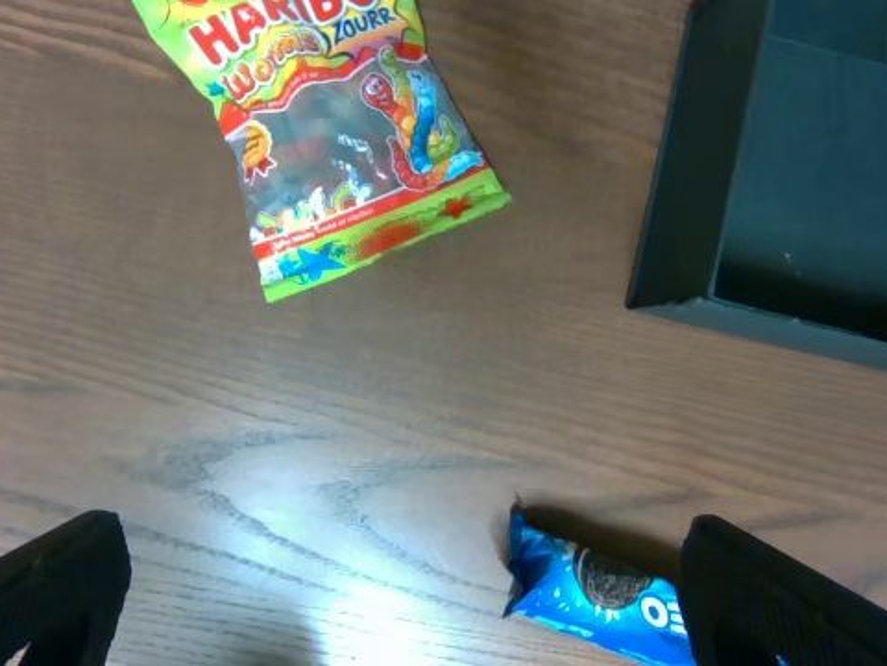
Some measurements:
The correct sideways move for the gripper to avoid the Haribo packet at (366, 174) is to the right.
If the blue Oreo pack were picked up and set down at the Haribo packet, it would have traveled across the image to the left.
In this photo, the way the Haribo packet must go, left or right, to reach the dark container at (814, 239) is right.
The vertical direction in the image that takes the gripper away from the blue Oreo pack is up.
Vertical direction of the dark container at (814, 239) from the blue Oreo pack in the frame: up
